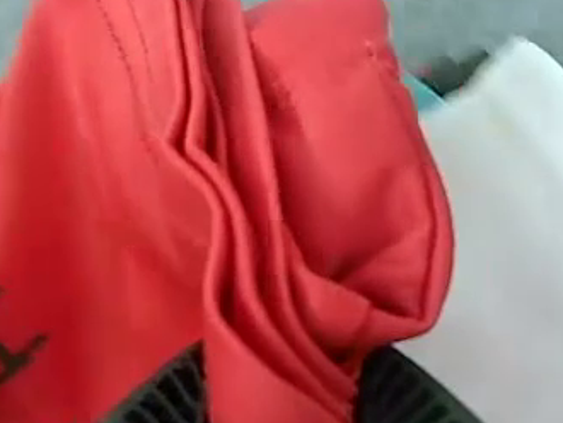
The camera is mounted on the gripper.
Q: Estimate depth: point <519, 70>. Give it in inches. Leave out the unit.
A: 10.8
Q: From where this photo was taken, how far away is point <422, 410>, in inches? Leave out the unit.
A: 4.2
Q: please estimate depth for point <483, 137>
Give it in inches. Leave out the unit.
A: 10.4
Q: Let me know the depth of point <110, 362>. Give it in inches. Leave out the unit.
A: 5.9
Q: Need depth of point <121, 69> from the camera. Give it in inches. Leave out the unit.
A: 5.0
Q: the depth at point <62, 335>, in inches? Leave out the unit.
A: 6.0
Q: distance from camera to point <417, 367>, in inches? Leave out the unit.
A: 4.6
